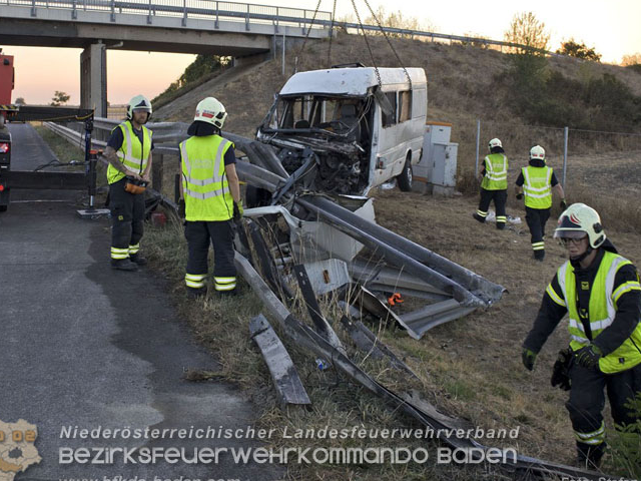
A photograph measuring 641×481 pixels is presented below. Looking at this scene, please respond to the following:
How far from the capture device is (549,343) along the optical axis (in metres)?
7.42

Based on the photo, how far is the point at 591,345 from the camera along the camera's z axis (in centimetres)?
399

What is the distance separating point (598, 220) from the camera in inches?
165

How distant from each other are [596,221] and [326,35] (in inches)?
1567

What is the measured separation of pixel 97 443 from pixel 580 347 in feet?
9.31

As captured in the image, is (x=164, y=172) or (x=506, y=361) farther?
(x=164, y=172)

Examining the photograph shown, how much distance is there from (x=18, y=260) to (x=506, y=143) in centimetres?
2432

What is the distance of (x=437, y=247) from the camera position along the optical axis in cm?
1104

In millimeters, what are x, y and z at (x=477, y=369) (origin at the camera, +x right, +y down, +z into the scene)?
(1486, 1220, 6687)

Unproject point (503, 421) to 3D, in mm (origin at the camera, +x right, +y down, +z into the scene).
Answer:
(1263, 1249, 4874)

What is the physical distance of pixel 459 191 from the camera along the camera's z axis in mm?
17131

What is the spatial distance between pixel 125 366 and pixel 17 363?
2.40 feet

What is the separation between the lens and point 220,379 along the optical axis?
16.0 ft

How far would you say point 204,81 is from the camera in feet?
143

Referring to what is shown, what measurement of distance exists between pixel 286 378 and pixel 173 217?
5.40 metres

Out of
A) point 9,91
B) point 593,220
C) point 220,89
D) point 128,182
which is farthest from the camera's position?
point 220,89

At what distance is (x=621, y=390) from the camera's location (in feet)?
13.4

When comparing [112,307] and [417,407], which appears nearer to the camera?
[417,407]

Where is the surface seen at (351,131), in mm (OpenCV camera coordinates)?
(483, -1717, 11157)

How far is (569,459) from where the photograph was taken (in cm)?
448

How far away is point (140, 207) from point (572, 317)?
5.15 m

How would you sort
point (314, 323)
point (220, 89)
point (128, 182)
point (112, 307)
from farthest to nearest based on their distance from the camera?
point (220, 89) → point (128, 182) → point (112, 307) → point (314, 323)
